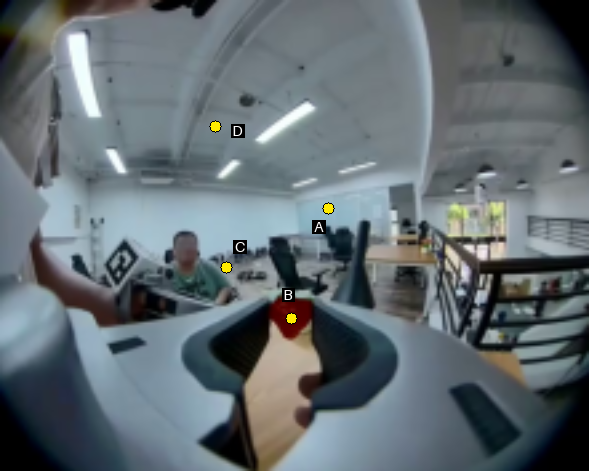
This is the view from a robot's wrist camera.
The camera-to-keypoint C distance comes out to 4.5 meters.
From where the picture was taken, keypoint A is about 5.8 meters away.
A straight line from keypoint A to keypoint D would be 4.7 meters long.
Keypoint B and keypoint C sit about 5.1 meters from each other.
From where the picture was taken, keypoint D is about 2.6 meters away.
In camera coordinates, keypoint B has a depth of 0.1 meters.
